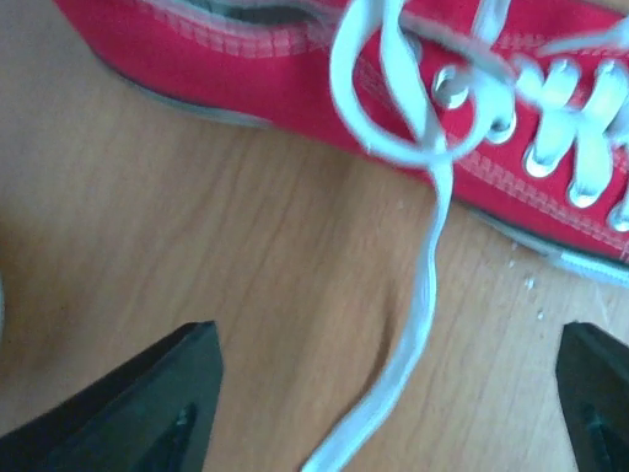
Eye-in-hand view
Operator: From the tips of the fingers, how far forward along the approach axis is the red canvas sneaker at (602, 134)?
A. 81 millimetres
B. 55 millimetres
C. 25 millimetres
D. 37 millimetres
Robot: B. 55 millimetres
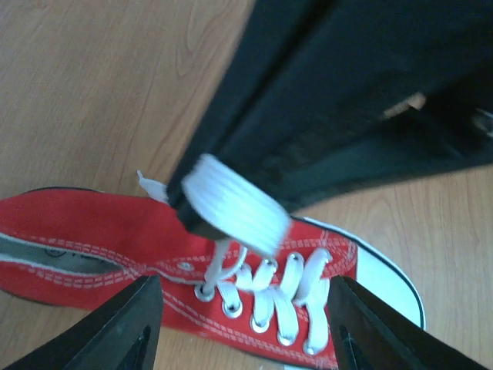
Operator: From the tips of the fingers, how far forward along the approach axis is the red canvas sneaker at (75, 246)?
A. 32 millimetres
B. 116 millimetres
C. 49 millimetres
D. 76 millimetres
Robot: C. 49 millimetres
